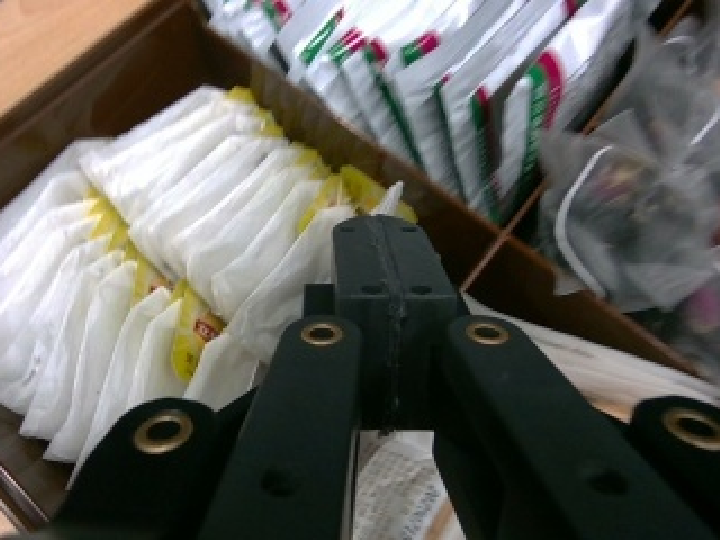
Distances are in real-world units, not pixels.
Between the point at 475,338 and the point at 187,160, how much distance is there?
115mm

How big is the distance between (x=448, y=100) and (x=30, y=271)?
0.131m

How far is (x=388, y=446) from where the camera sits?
127mm

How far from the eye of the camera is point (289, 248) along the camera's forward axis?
15.0cm

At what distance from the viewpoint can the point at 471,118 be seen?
14.6cm

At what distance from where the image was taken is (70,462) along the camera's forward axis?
0.411 feet

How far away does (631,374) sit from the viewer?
0.391 feet

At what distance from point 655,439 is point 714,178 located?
117 mm

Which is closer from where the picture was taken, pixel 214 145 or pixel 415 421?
pixel 415 421

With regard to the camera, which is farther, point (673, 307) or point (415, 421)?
point (673, 307)

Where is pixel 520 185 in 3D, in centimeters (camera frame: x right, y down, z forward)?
(5.2, -2.7, 16.1)

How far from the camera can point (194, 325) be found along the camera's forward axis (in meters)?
0.144

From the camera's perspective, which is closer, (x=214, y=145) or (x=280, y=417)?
(x=280, y=417)

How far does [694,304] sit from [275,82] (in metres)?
0.134

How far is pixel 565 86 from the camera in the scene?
0.464 feet

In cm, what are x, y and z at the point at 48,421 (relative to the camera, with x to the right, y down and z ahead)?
(-8.2, 4.0, 12.5)

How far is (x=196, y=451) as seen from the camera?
5.7 cm
